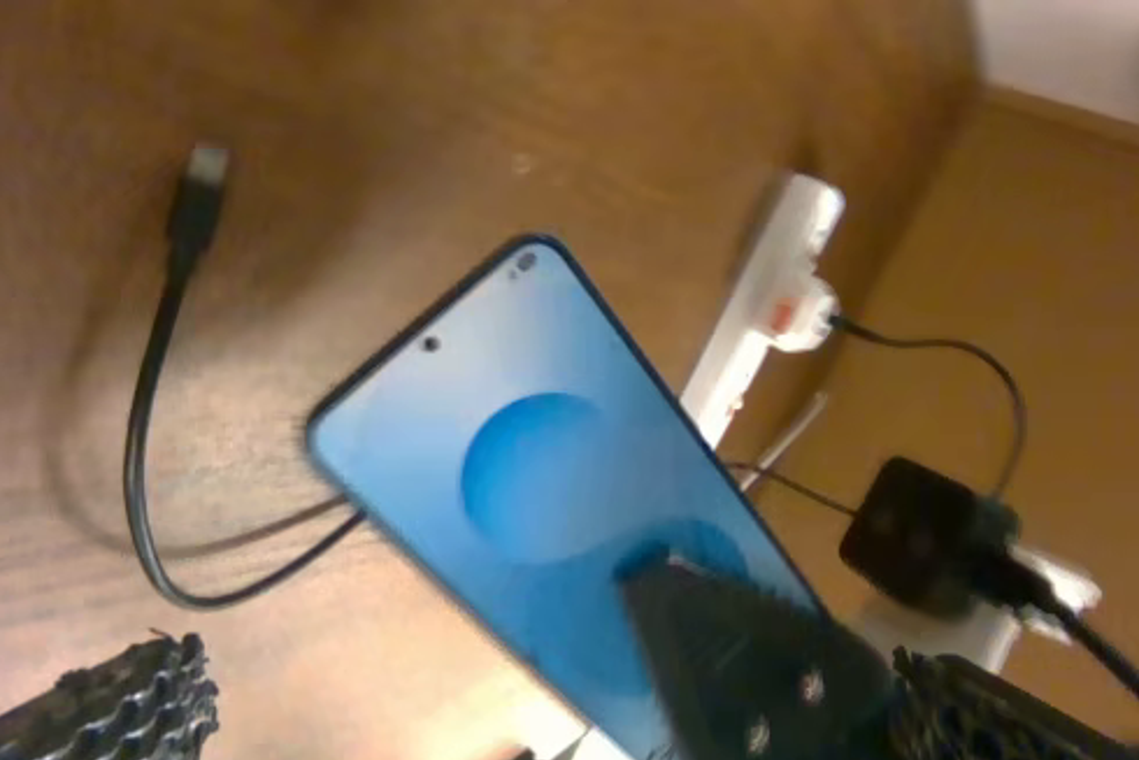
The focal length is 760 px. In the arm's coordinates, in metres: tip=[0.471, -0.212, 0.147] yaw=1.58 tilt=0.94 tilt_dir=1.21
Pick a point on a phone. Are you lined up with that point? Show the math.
Phone: at (507, 440)
Spot straight below the gripper: (9, 268)
Gap right in the image ~ 0.056 m
Gap up in the image ~ -0.038 m
Image right, in the arm's axes = (cos(yaw), sin(yaw)) = (cos(1.58), sin(1.58)) = (-0.009, 1.000)
Image up, in the arm's axes = (-sin(yaw), cos(yaw)) = (-1.000, -0.009)
Move = gap right * image right + gap up * image up = 0.056 * (-0.009, 1.000) + (-0.038) * (-1.000, -0.009) = (0.037, 0.056) m
New position = tip + move = (0.471, -0.212) + (0.037, 0.056) = (0.508, -0.156) m
Length of the move = sqrt(0.037**2 + 0.056**2) = 0.067 m
Lined up (within 0.02 m)? 0.067 >= 0.02, so no
